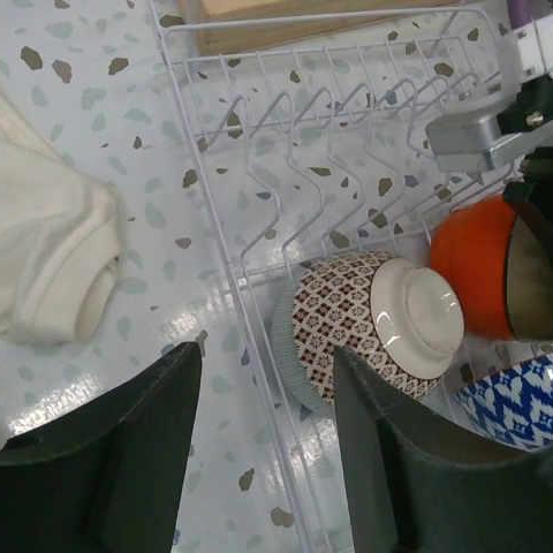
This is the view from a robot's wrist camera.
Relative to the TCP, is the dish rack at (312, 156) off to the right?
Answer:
Yep.
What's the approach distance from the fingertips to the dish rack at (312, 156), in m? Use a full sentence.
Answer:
The gripper's remaining advance to be level with the dish rack at (312, 156) is 0.244 m.
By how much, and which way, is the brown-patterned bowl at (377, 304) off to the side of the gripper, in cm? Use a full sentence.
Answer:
Measured left/right from the fingertips, the brown-patterned bowl at (377, 304) sits 5.6 cm to the right.
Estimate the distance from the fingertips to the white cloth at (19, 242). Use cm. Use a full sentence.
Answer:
Distance from the claw tips to the white cloth at (19, 242) is estimated at 20.8 cm.
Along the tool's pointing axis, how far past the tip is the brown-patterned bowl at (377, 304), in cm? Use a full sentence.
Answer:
Ignoring sideways offset, the brown-patterned bowl at (377, 304) is ahead of the fingertips along the approach axis by 7.4 cm.
